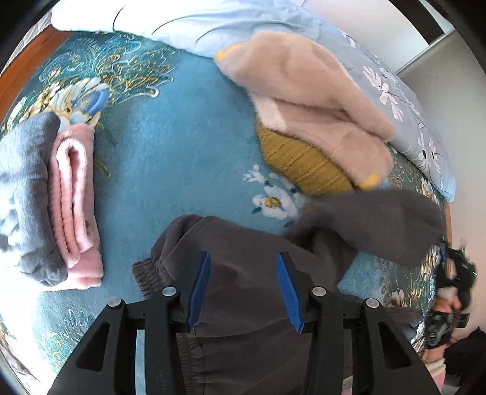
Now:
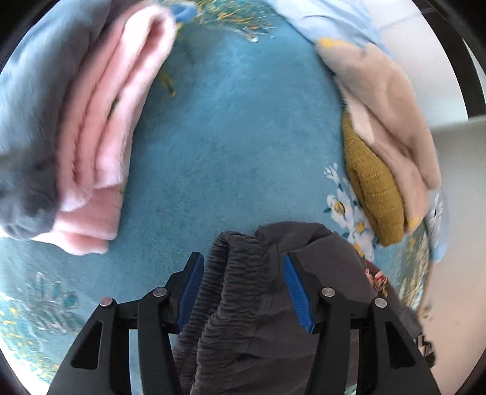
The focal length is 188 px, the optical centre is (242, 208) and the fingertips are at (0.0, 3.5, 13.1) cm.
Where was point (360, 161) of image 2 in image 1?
[273, 154]
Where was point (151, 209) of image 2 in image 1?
[118, 253]
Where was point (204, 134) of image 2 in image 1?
[134, 197]
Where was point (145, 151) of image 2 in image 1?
[105, 220]
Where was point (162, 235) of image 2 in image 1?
[130, 267]
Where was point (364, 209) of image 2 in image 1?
[304, 192]
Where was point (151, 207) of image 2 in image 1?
[118, 252]
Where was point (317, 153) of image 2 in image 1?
[231, 166]
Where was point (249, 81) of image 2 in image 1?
[156, 138]
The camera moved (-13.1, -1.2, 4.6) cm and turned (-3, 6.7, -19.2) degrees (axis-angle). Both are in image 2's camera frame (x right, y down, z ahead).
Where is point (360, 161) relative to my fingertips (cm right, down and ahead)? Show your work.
Same point in image 1: (273, 154)
Lens distortion: too large to triangulate
Depth ≈ 22.4 cm
Right of the camera ≈ 17.1 cm
Down from the camera ≈ -6.8 cm
Offset = (right, down, depth) − fingertips = (17.1, -6.8, 22.4) − (0.0, 3.5, 13.1) = (17.1, -10.3, 9.3) cm
Would closing now pinch that exact spot? no
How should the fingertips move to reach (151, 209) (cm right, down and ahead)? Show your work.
Same point in image 1: (118, 253)
Lens distortion: too large to triangulate
Depth ≈ 15.3 cm
Right of the camera ≈ -8.1 cm
Down from the camera ≈ 0.1 cm
Offset = (right, down, depth) − fingertips = (-8.1, 0.1, 15.3) − (0.0, 3.5, 13.1) = (-8.1, -3.4, 2.2) cm
Would closing now pinch that exact spot? no
